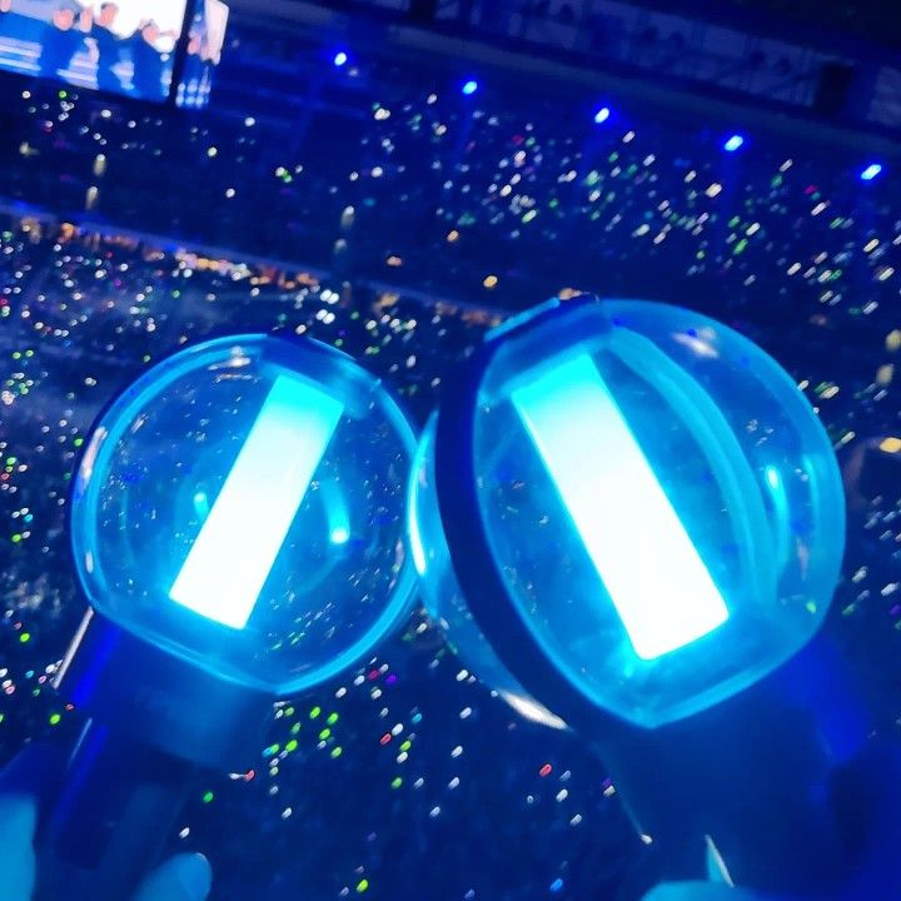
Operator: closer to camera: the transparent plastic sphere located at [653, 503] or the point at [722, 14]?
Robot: The transparent plastic sphere located at [653, 503], it seems.
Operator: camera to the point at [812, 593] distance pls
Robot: 0.320 m or so.
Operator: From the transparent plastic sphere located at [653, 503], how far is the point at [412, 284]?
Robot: Straight line: 0.125 m.
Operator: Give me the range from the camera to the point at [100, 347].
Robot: About 0.414 m from the camera.
